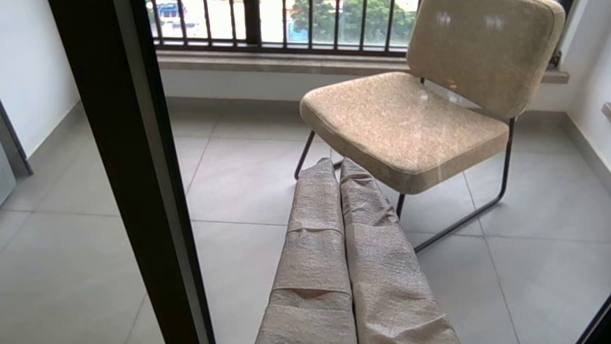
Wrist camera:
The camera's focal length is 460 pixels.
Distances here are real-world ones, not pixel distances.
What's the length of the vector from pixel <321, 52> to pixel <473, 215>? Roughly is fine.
Approx. 1.0 meters
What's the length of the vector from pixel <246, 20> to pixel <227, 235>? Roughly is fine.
Approx. 1.0 meters
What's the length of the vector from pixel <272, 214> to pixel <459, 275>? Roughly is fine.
Approx. 0.7 meters
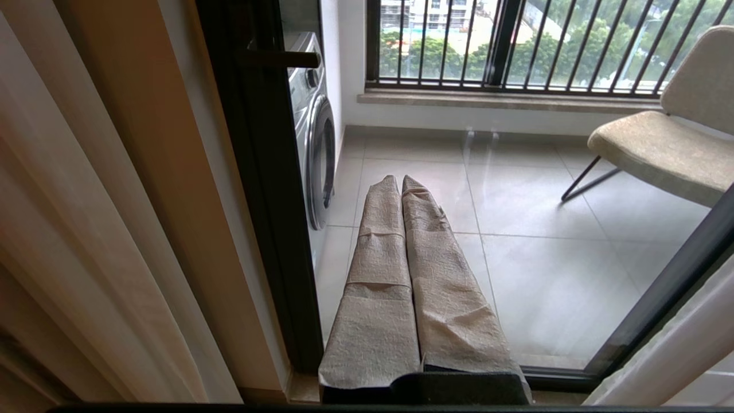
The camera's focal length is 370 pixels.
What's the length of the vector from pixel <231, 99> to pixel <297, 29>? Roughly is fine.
Approx. 0.8 meters
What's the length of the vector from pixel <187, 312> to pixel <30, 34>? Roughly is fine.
Approx. 0.5 meters
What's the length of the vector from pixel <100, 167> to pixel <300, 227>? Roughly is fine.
Approx. 0.4 meters
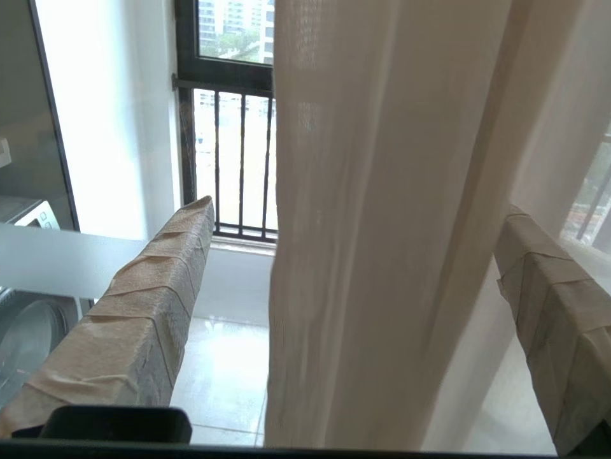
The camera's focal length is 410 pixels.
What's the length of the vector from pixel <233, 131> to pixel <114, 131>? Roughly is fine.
Approx. 0.5 meters
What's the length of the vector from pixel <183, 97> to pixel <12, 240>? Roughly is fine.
Approx. 1.5 meters
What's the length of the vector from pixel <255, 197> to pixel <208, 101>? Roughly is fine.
Approx. 0.5 meters
